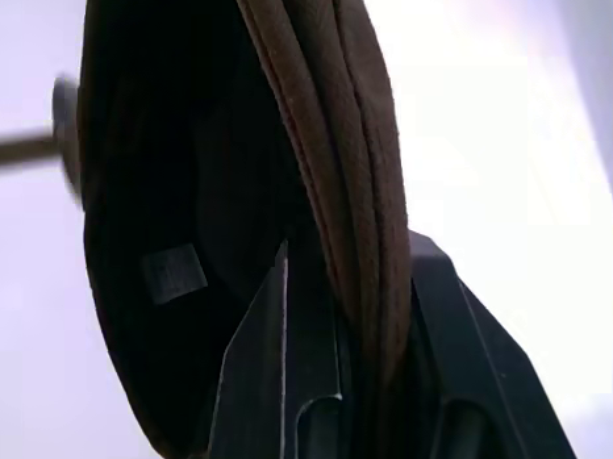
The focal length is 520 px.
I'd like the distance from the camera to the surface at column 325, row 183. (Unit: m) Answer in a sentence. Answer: The surface at column 325, row 183 lies at roughly 0.064 metres from the camera.
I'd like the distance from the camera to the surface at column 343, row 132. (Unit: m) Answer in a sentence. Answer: The surface at column 343, row 132 lies at roughly 0.063 metres from the camera.
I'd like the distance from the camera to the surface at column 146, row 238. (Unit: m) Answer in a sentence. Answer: The surface at column 146, row 238 lies at roughly 0.175 metres from the camera.
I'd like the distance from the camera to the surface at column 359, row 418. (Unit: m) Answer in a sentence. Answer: The surface at column 359, row 418 lies at roughly 0.067 metres from the camera.
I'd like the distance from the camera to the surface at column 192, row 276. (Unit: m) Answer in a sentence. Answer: The surface at column 192, row 276 lies at roughly 0.182 metres from the camera.
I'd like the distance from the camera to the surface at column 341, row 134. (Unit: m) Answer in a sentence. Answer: The surface at column 341, row 134 lies at roughly 0.063 metres from the camera.
